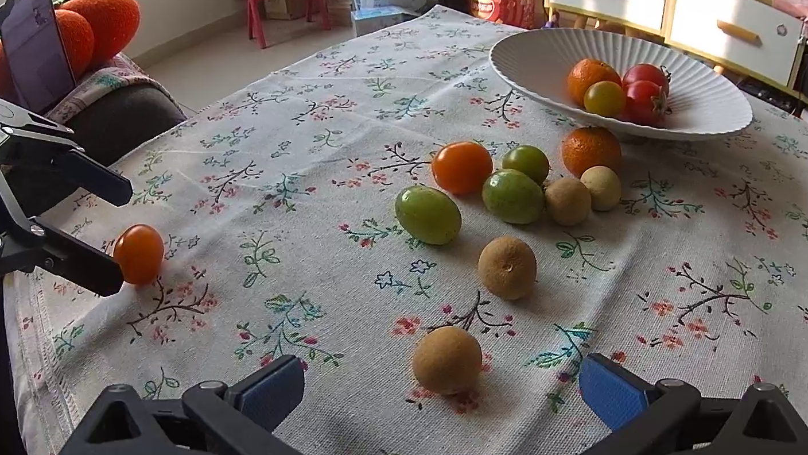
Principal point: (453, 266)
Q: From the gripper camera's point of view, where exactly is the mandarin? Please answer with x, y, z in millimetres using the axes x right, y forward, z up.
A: (89, 237, 63)
